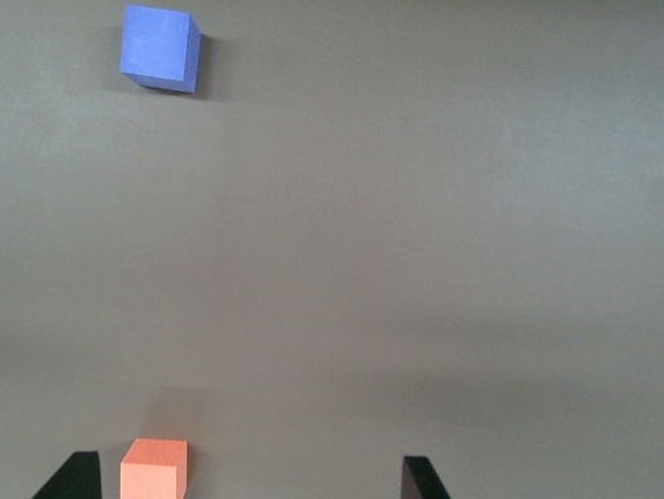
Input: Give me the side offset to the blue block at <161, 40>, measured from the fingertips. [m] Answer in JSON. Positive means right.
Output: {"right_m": -0.104}
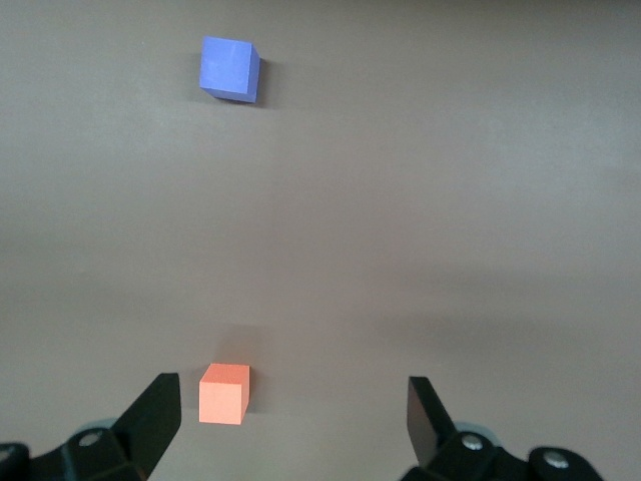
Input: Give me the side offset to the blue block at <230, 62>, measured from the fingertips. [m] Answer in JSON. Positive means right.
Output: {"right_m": -0.099}
